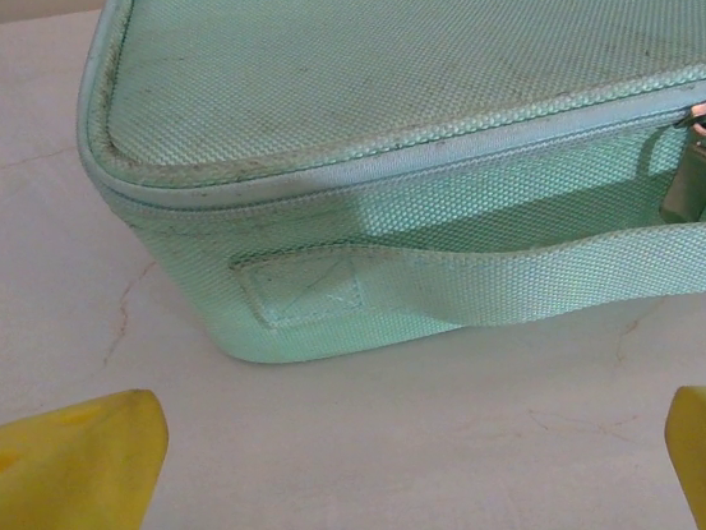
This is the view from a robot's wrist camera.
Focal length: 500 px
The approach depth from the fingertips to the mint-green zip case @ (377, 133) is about 37mm.
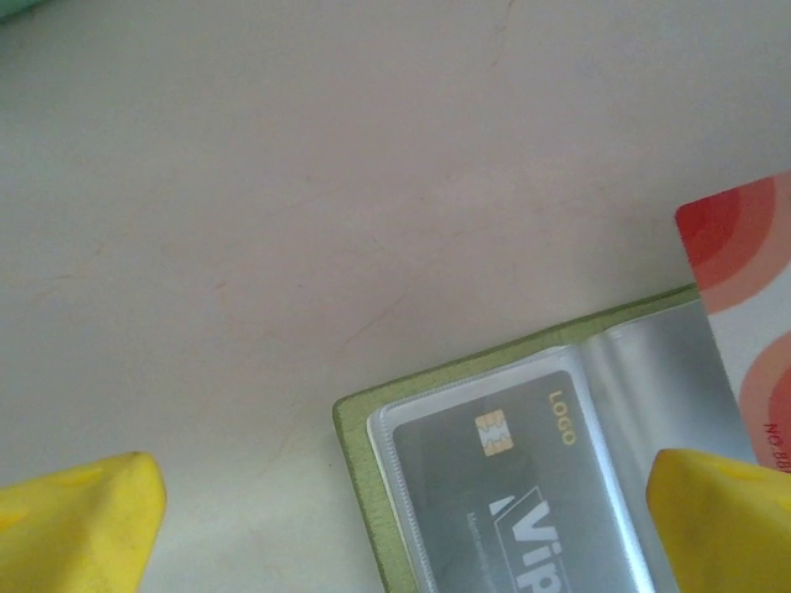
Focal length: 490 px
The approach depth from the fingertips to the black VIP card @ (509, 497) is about 26mm.
